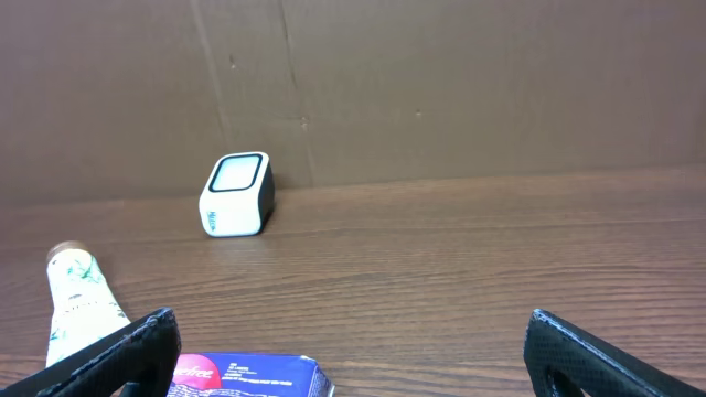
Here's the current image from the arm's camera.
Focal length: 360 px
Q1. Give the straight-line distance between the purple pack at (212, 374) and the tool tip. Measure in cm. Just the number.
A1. 18.7

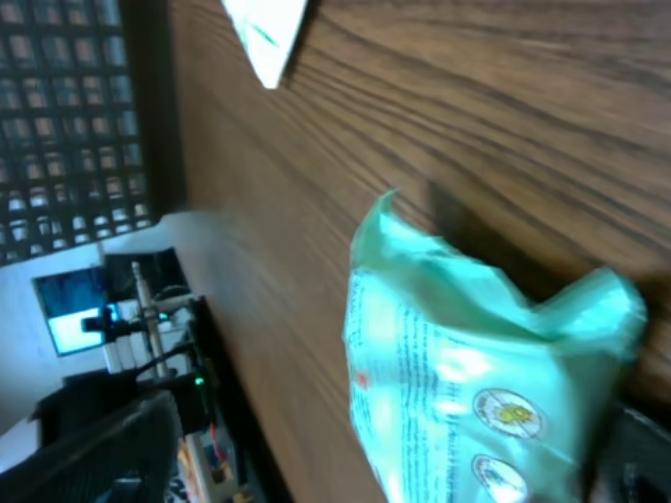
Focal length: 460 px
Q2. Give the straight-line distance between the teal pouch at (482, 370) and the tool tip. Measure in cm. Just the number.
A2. 2.3

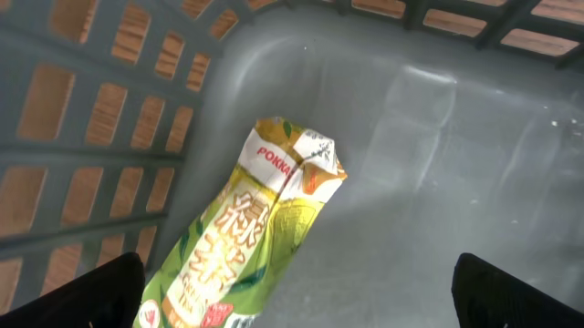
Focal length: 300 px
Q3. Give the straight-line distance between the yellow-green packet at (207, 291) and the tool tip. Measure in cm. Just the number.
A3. 6.4

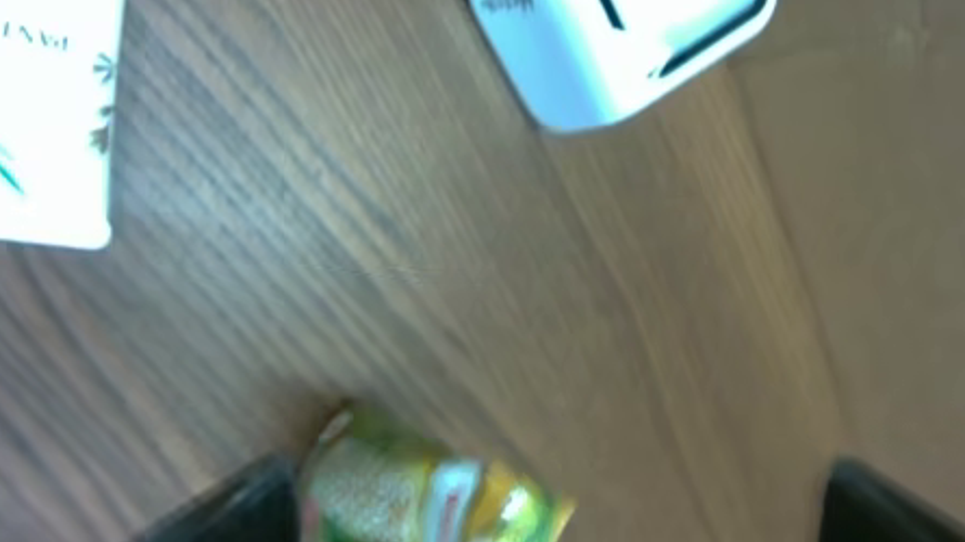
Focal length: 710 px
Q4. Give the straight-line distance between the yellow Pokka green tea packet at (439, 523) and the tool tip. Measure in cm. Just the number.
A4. 13.7

